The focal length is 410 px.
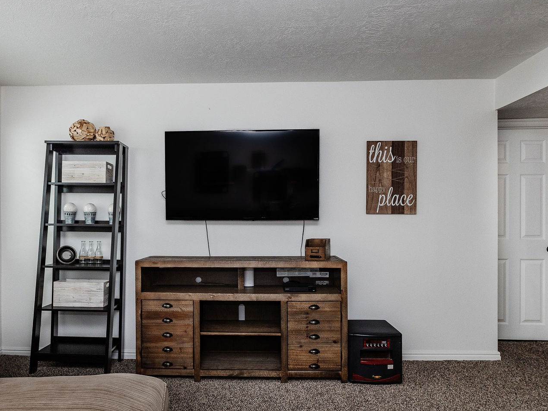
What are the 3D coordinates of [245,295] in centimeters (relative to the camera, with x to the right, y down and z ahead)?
(-22, 66, 291)

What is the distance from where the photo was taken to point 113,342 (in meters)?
3.23

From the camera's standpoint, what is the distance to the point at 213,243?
344 cm

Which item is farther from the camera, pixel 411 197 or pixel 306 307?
pixel 411 197

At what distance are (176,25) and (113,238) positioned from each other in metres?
1.58

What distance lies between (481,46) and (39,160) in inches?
137

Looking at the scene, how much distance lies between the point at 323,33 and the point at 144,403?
2291mm

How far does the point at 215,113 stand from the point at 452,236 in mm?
2240

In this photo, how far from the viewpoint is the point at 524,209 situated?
4093mm

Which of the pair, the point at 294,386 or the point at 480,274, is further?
the point at 480,274

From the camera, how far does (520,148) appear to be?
411cm

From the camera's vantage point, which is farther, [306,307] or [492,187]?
[492,187]

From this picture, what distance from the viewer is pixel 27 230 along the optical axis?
3.36m

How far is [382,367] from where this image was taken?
2894mm

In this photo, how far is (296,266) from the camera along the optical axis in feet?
9.81

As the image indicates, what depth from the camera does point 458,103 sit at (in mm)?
3610

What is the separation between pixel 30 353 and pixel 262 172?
235cm

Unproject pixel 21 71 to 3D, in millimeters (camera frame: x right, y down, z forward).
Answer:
(-1962, -1033, 3083)

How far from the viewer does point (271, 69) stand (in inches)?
127

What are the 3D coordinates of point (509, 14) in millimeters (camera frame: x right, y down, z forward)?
(1292, -1053, 2516)

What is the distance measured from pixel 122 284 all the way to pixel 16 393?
176 cm
